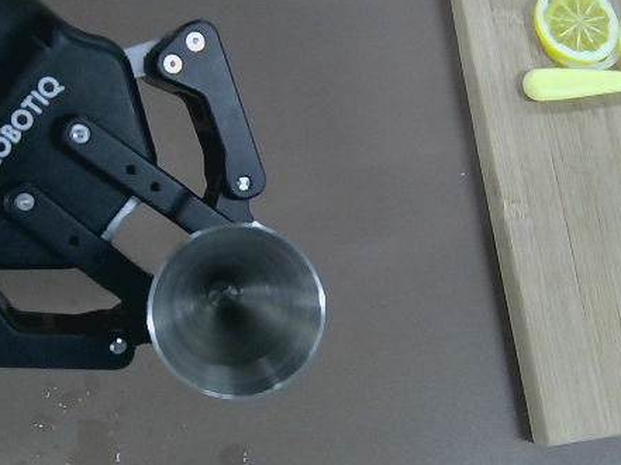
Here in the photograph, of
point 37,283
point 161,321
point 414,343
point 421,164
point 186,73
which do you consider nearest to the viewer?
point 161,321

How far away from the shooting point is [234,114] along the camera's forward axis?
21.9cm

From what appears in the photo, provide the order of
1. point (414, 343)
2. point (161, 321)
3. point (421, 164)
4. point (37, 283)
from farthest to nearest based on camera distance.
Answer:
point (421, 164), point (414, 343), point (37, 283), point (161, 321)

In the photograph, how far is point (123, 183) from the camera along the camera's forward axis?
7.98 inches

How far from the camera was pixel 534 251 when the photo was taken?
41.0 centimetres

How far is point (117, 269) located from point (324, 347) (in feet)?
0.68

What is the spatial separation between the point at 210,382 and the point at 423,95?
0.31 m

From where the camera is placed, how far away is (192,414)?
37.1cm

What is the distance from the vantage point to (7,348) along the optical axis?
197 mm

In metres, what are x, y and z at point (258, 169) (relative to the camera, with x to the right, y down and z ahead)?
(-0.018, -0.022, 0.225)

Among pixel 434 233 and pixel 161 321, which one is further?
pixel 434 233

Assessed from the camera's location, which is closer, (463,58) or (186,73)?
(186,73)

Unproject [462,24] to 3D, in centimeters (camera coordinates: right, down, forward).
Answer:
(10.1, -13.9, 44.5)

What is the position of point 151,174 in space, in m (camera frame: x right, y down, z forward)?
(-0.050, -0.018, 0.205)

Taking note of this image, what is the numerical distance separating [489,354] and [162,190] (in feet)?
0.89

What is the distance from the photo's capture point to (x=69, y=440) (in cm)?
35.7

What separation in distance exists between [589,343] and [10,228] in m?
0.34

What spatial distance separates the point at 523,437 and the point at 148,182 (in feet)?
0.98

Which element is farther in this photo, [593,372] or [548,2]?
[548,2]

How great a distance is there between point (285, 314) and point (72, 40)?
0.10 metres

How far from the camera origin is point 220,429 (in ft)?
1.22

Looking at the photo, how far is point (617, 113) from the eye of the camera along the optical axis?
1.450 ft

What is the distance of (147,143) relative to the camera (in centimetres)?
20.7
